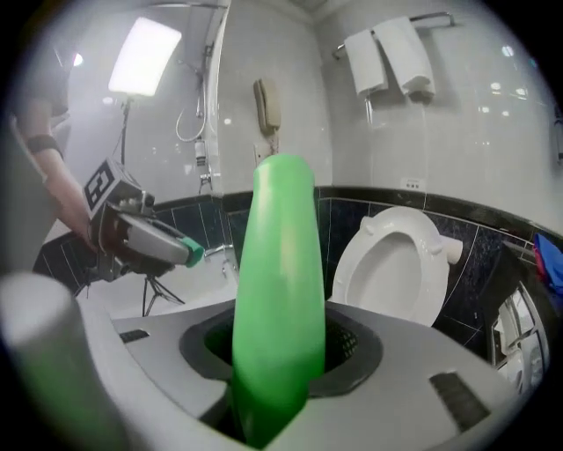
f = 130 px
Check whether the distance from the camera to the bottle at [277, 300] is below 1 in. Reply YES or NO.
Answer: NO
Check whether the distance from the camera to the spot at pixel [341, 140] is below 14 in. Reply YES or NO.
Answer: NO
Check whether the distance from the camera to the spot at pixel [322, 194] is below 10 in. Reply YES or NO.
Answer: NO
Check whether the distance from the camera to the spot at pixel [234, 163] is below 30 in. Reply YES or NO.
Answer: YES
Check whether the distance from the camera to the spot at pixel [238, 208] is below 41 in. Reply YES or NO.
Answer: YES
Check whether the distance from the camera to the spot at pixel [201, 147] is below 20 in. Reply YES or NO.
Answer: NO
